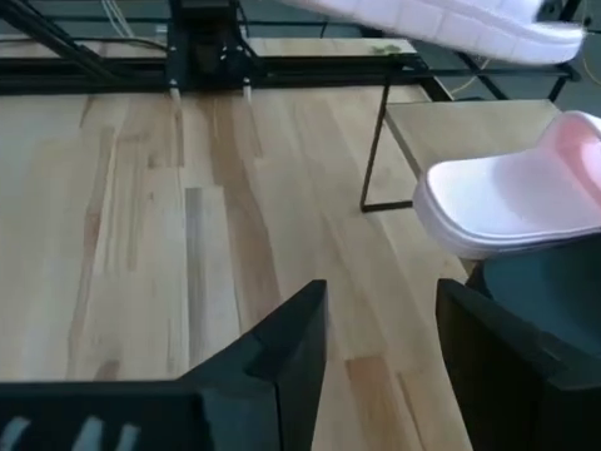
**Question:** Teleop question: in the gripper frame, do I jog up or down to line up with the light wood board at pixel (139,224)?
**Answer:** Down

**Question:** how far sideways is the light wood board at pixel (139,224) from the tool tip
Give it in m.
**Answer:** Left 0.240 meters

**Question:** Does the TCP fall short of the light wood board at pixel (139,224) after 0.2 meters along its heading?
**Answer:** Yes

